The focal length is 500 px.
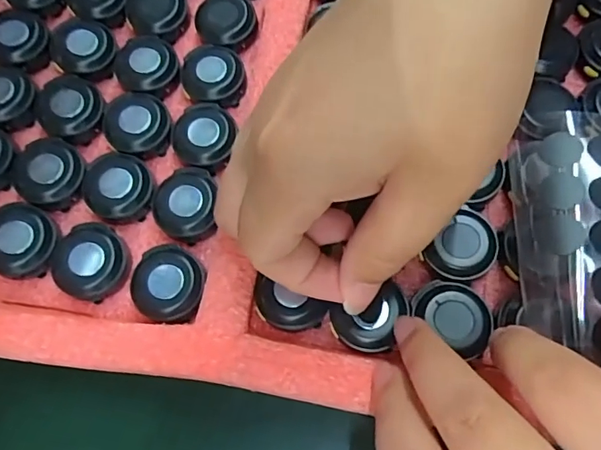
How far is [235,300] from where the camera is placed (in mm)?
190

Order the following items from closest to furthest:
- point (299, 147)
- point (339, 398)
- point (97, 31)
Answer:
point (299, 147) < point (339, 398) < point (97, 31)

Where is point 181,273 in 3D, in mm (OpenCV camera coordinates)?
(-47, 19, 197)

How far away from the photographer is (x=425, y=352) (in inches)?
6.14

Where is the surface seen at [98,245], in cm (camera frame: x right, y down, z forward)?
(-8.2, 0.8, 20.1)

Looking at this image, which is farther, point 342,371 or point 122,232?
point 122,232

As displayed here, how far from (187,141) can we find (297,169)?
0.098m

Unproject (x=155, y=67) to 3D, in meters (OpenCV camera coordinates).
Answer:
(-0.067, -0.073, 0.229)

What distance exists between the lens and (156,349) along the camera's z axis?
184 millimetres

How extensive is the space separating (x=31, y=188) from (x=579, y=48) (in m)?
0.247

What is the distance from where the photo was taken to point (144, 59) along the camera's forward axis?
230 millimetres

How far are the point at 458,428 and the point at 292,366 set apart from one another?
6.8 centimetres

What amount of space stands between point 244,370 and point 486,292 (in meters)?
0.100

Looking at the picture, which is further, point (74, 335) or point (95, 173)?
point (95, 173)

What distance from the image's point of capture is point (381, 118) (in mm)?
125

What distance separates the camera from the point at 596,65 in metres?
0.221

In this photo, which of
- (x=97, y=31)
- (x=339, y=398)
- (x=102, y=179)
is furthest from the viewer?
(x=97, y=31)

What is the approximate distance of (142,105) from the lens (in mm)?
223

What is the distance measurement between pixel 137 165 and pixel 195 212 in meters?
0.035

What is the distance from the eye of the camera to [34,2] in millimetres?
239

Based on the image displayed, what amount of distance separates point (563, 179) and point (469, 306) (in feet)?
0.183

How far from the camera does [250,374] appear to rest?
0.591ft
